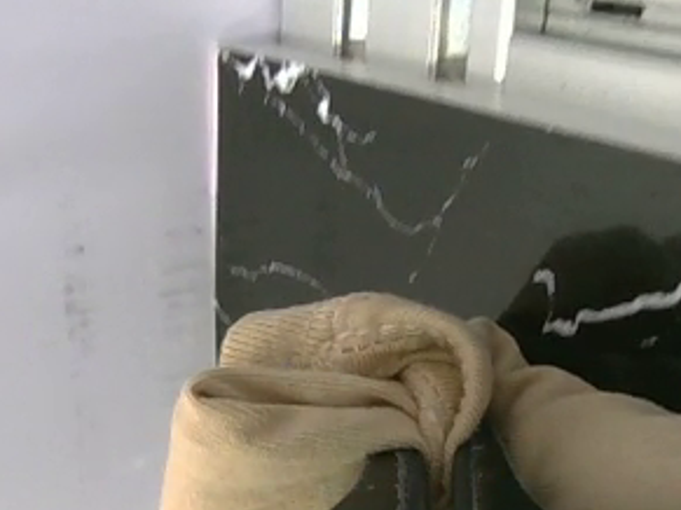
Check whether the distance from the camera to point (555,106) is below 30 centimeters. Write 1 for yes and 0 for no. 1
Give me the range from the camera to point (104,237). 21.3 centimeters
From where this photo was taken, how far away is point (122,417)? 22.9 centimeters
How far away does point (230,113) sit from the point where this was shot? 21.7 centimeters
